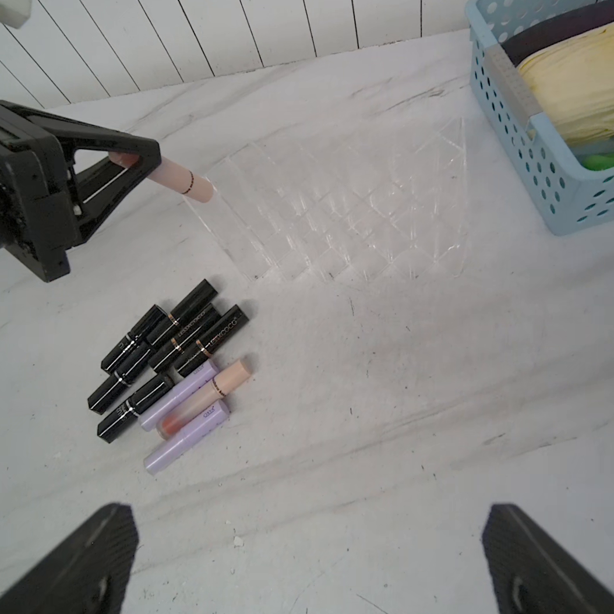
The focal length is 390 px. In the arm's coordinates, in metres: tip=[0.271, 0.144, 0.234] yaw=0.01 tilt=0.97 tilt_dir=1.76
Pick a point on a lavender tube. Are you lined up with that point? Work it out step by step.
Lavender tube: pixel (214, 416)
Going straight down, the gripper lands at: (385, 522)
Gap right in the picture ≈ -0.140 m
Gap up in the picture ≈ 0.075 m
Picture right, in the arm's axes = (cos(yaw), sin(yaw)) = (cos(0.01), sin(0.01)) = (1.000, 0.010)
Picture up, in the arm's axes = (-sin(yaw), cos(yaw)) = (-0.010, 1.000)
Move = gap right × picture right + gap up × picture up = -0.140 × (1.000, 0.010) + 0.075 × (-0.010, 1.000) = (-0.141, 0.074) m
New position = tip + move = (0.271, 0.144) + (-0.141, 0.074) = (0.130, 0.218) m
Length of the move = √((-0.141)² + 0.074²) = 0.159 m
Lined up (within 0.02 m)? 0.159 ≥ 0.02, so no
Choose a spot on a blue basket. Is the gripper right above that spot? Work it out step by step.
Blue basket: pixel (578, 198)
Going straight down, the gripper lands at: (385, 522)
Gap right in the picture ≈ 0.159 m
Gap up in the picture ≈ 0.193 m
Picture right, in the arm's axes = (cos(yaw), sin(yaw)) = (cos(0.01), sin(0.01)) = (1.000, 0.010)
Picture up, in the arm's axes = (-sin(yaw), cos(yaw)) = (-0.010, 1.000)
Move = gap right × picture right + gap up × picture up = 0.159 × (1.000, 0.010) + 0.193 × (-0.010, 1.000) = (0.157, 0.195) m
New position = tip + move = (0.271, 0.144) + (0.157, 0.195) = (0.428, 0.339) m
Length of the move = √(0.157² + 0.195²) = 0.250 m
Lined up (within 0.02 m)? 0.250 ≥ 0.02, so no
